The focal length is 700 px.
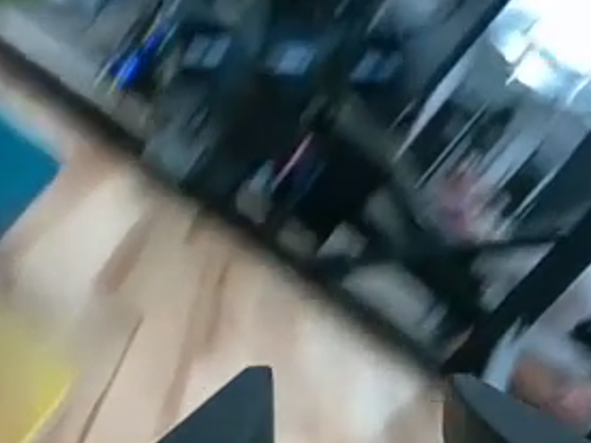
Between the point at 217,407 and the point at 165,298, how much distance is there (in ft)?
0.905

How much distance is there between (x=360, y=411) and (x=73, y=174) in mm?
212

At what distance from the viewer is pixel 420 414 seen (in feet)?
1.441

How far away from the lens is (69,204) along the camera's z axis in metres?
0.366

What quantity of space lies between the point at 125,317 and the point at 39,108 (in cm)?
16.9

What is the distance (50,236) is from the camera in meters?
0.338

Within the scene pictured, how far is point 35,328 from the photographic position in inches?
11.16

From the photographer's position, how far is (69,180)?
0.384 metres

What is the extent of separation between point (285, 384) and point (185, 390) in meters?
0.071

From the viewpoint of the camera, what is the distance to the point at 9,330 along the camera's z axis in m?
0.274

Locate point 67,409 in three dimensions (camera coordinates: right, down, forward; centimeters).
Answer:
(-8.8, 7.2, 26.2)

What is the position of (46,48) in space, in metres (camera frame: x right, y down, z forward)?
(-0.175, -0.121, 0.501)

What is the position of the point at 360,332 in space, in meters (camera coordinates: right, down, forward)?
(0.045, 0.077, 0.474)

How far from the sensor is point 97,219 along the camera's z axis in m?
0.373

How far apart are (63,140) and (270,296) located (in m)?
0.154

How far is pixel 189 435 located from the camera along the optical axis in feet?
0.258

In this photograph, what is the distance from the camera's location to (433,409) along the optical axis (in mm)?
456
